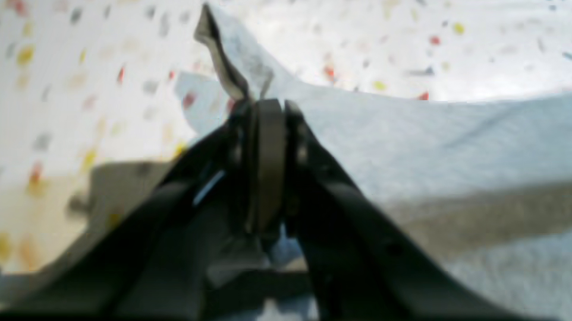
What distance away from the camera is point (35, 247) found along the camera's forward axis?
0.527 feet

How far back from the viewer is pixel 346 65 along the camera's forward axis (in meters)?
0.229

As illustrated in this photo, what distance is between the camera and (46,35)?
0.680 ft

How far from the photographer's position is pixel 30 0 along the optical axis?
21.6 cm

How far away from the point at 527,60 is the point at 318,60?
159 mm

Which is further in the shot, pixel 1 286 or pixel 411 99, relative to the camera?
pixel 411 99

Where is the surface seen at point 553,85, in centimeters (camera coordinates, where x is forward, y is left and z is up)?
(24.3, -19.4, 5.5)

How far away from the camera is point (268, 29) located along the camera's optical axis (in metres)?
0.233

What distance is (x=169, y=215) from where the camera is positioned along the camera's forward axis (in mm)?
70

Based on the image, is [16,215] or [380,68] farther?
[380,68]

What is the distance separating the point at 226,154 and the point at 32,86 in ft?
0.593

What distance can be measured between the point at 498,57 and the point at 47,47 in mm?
323

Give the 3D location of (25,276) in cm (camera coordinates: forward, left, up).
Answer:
(15.5, 13.2, -5.9)

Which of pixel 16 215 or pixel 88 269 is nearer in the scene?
pixel 88 269

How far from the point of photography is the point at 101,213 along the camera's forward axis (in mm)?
171

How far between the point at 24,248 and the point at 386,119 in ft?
0.700

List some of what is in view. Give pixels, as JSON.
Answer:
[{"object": "T-shirt", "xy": [238, 61]}]

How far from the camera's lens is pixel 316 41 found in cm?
23.4
